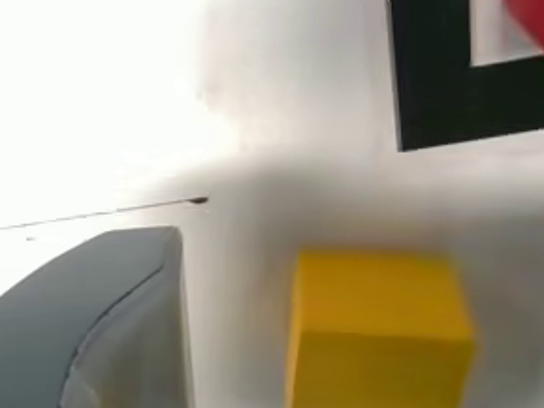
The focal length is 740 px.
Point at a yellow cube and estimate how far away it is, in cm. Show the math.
Pixel: (384, 345)
Opposite edges: (288, 347), (469, 361)
Size in the image = √((469 - 288)² + (361 - 347)²) = 182 px
Physical size ≈ 4.2 cm
Distance = focal length × physical size / size in the image = 740 × 4.2 / 182 = 17.1 cm
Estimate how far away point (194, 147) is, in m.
0.190
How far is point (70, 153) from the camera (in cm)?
19.6
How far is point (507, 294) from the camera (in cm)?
20.2
